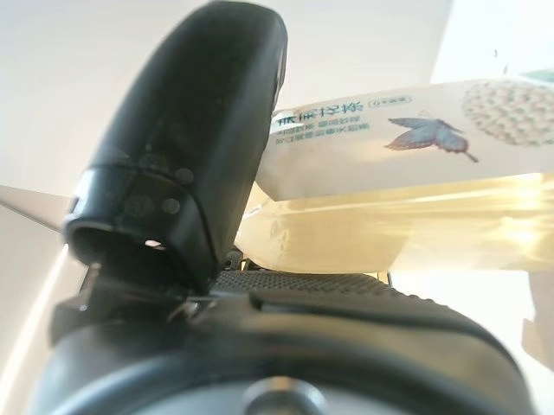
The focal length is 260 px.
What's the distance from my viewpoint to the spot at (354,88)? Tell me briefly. In this image, the depth of the spot at (354,88) is roughly 260 mm.
